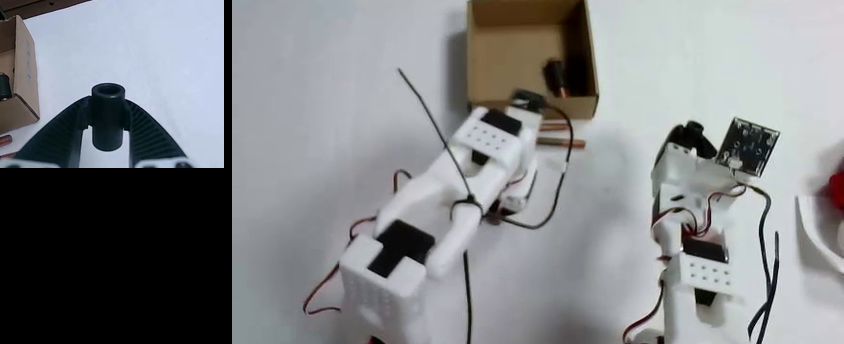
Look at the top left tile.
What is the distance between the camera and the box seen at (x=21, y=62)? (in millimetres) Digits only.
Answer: 221
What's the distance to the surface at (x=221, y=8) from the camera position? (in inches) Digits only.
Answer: 11.1
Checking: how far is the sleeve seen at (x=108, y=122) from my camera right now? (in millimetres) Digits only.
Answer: 122
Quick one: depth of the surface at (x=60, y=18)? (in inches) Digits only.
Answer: 13.1
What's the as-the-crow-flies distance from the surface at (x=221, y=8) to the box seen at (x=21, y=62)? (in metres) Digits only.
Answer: 0.266
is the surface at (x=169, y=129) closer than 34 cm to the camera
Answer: Yes.
